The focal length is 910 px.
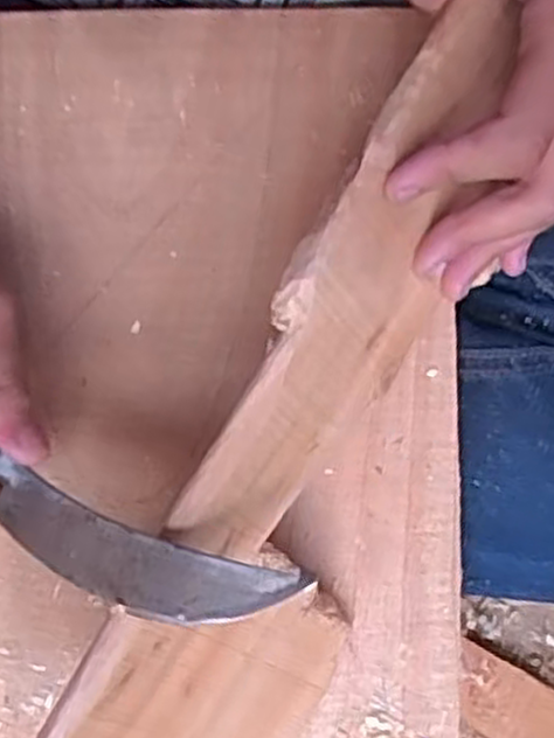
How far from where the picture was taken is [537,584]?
1.291 ft

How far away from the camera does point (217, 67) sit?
1.163 ft

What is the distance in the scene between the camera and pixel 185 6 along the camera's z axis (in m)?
0.357

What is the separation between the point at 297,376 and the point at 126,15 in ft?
0.538

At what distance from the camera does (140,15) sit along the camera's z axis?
0.352 m

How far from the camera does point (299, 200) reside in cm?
35.6

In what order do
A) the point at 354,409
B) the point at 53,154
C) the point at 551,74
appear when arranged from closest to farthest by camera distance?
the point at 551,74, the point at 354,409, the point at 53,154

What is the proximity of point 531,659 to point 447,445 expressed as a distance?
0.214 m

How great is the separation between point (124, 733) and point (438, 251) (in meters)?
0.185

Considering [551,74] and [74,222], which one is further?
[74,222]

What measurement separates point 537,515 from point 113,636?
0.606 feet

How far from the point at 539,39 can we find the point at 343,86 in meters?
0.099

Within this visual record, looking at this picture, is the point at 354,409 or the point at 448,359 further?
the point at 448,359

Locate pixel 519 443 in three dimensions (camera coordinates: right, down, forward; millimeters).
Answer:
(95, 29, 361)

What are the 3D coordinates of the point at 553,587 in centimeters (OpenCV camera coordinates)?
(11.9, 9.5, 39.3)

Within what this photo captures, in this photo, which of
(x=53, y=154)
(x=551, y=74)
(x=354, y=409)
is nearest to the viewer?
(x=551, y=74)

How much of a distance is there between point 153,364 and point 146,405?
1.6 cm

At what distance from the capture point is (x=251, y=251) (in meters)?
0.354

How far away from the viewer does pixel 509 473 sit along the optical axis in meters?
0.364

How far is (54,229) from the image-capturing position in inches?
13.69

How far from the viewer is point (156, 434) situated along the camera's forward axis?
1.147 ft

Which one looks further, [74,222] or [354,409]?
[74,222]

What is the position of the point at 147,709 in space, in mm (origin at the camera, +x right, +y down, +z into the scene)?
(-40, 107, 277)
